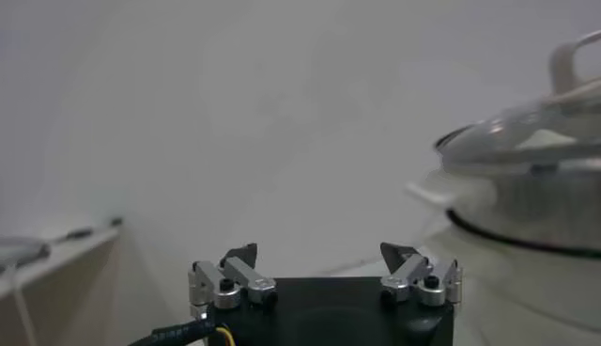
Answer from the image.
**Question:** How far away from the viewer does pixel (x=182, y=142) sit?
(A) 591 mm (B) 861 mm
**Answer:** (A) 591 mm

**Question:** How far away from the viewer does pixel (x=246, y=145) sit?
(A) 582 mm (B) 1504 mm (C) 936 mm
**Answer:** (A) 582 mm

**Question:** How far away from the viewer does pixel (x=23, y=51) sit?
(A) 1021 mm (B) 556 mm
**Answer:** (B) 556 mm

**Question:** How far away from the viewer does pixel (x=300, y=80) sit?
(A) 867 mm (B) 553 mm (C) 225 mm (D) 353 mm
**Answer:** (B) 553 mm

